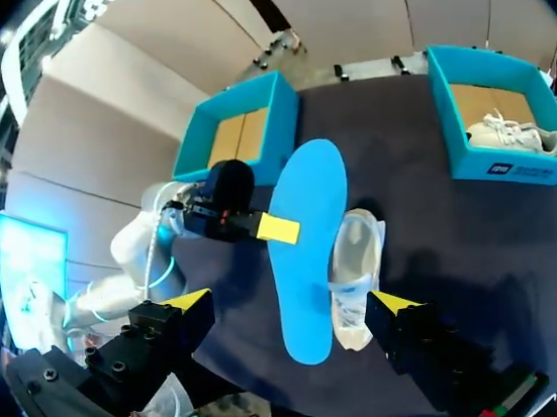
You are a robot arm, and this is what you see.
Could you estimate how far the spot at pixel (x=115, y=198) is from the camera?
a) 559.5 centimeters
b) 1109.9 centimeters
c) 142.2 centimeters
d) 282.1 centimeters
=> c)
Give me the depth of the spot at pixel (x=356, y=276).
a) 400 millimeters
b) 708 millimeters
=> a)
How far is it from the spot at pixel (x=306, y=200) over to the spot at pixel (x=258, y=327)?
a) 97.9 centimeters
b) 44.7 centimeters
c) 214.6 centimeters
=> b)
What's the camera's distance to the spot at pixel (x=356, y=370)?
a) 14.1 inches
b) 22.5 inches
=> a)
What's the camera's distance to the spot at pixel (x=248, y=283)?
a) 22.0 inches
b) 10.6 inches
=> a)
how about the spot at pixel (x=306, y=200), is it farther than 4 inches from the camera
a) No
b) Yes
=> b)
